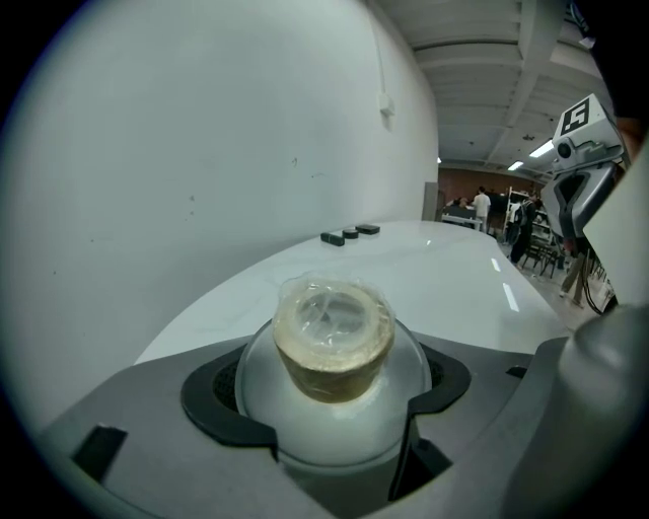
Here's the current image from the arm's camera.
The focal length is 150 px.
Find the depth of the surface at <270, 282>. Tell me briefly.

That's 23 cm.

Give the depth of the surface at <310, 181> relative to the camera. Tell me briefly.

I'd estimate 40 cm.

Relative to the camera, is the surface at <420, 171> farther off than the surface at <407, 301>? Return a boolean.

True

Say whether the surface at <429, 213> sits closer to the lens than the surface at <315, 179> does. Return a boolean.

False

